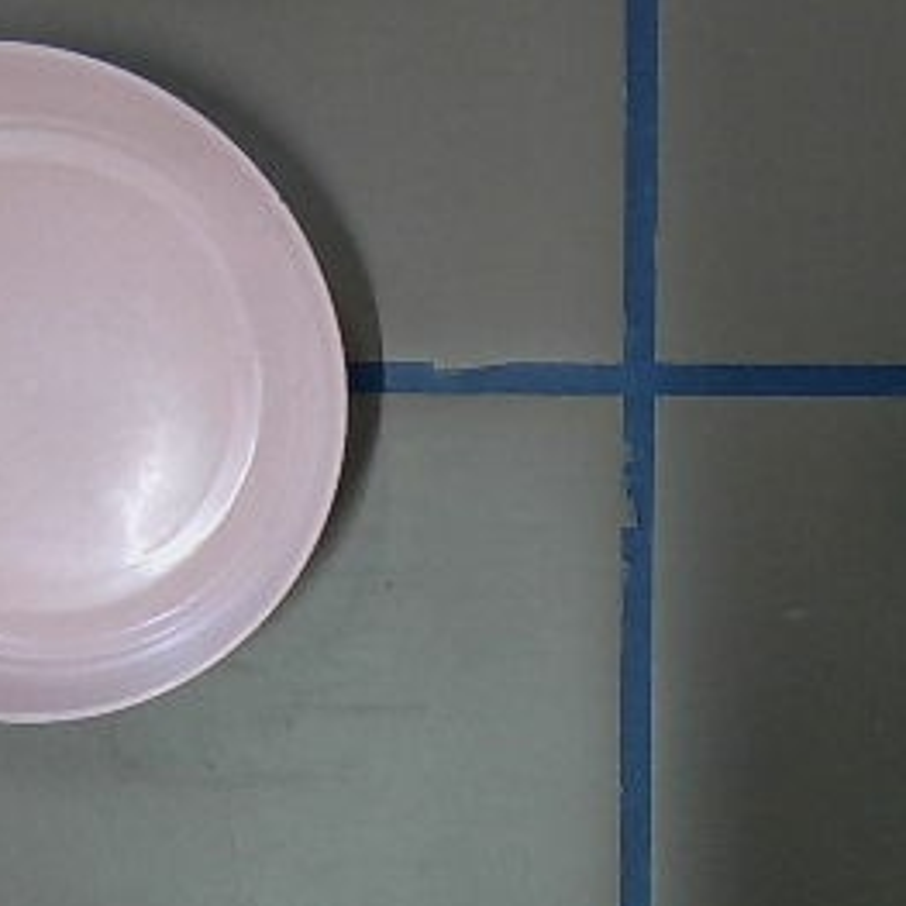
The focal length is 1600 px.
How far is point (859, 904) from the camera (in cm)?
53.2
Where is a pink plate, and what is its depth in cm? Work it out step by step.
Location: (12, 366)
Opposite edges: (6, 46), (6, 718)
Size in the image = 718 - 46 = 672 px
True size: about 20.1 cm
Depth = focal length * true size / size in the image = 1600 * 20.1 / 672 = 47.9 cm
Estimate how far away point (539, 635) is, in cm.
51.5
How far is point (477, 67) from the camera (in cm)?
48.6
